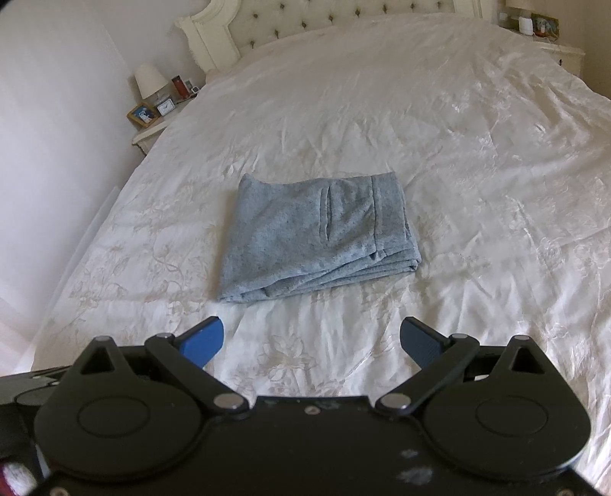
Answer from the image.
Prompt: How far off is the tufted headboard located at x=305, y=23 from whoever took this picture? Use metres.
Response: I'd say 1.236 m.

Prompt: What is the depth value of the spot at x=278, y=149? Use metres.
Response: The camera is 0.645 m from the spot at x=278, y=149.

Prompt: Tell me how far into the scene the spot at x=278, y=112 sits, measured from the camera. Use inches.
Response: Estimated at 31.2 in.

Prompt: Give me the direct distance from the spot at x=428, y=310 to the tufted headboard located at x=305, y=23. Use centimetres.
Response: Approximately 169.0 cm.

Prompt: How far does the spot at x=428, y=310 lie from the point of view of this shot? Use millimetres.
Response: Its depth is about 321 mm.

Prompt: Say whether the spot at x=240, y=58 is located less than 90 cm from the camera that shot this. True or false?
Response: False

